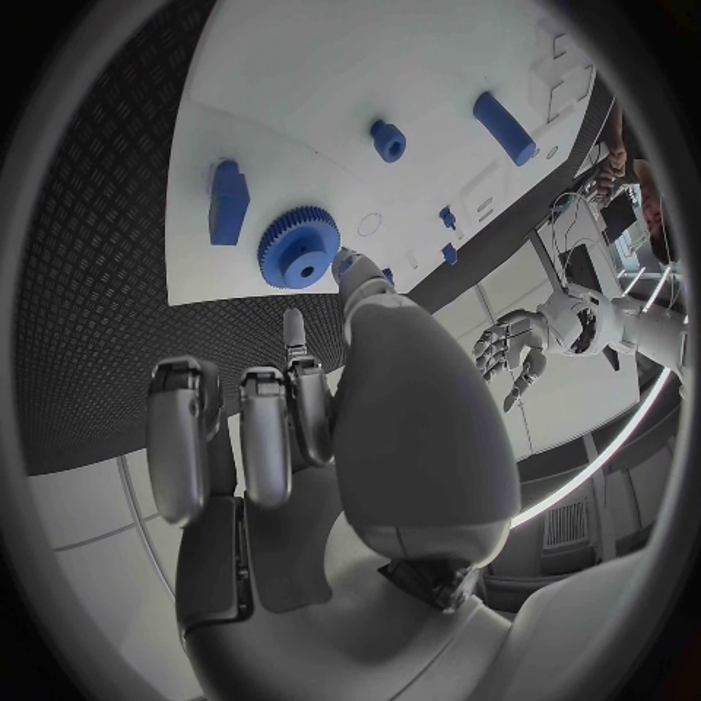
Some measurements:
Please compute the straight-line distance between the spot at pixel 244,145 and the small blue block at 227,199. A rough figure will do.
Just about 1 inch.
please estimate depth for the blue gear at 300,246
A rough figure will do.
About 5 inches from the camera.
I'm trying to tell which is farther from the camera, the spot at pixel 434,156 or the small blue block at 227,199.
The spot at pixel 434,156, I'd say.
Is the spot at pixel 225,289 nearer to the point the photo was taken from than the spot at pixel 450,254? Yes or no?
yes
What's the depth to the spot at pixel 449,197? A rough figure will do.
7 inches.
What's the straight distance from the spot at pixel 301,154 over to the blue gear at 300,246? A rough figure will do.
Straight line: 2 inches.
Please give distance of the spot at pixel 450,254 from the spot at pixel 449,197. A rough figure will do.
Roughly 5 inches in a straight line.
